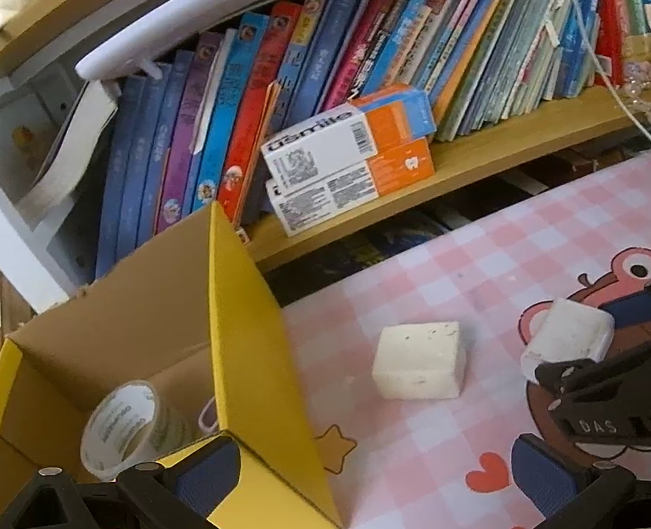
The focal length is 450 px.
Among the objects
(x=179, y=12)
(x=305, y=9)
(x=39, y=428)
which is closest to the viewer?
(x=179, y=12)

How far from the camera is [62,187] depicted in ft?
1.086

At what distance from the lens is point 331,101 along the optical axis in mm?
393

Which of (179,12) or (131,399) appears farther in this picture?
(131,399)

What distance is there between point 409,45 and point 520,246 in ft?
0.697

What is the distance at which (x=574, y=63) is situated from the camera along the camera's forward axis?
0.416 m

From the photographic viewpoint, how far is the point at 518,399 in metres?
0.236

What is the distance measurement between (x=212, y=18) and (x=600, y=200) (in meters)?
0.368

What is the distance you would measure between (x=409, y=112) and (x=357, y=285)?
0.154m

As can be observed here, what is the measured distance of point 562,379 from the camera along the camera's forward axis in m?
0.180

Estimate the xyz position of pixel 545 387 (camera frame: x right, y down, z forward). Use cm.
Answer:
(11.9, 6.4, 21.3)

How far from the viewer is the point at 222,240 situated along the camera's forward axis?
0.939 feet

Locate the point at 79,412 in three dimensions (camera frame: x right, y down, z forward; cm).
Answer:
(-24.8, 13.4, 37.5)

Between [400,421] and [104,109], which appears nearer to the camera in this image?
[400,421]

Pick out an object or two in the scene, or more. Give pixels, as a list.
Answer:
- yellow cardboard box (252, 368)

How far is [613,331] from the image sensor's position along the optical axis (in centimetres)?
22.1

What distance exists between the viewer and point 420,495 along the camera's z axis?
21.4 centimetres

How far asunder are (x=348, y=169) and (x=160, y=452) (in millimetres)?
264
